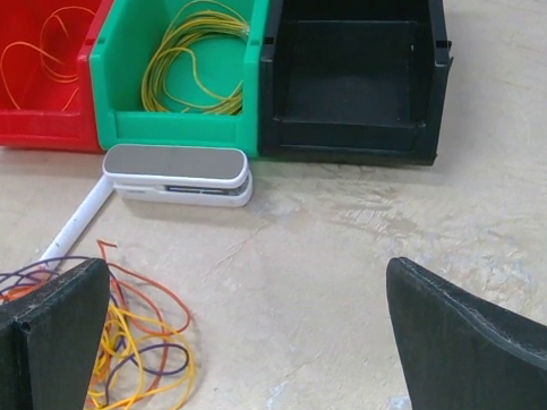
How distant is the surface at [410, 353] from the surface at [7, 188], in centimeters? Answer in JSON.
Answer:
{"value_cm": 36.7}
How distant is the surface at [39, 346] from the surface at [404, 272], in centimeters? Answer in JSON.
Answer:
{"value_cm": 9.2}
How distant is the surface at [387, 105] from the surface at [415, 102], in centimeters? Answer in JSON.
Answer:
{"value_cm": 2.7}
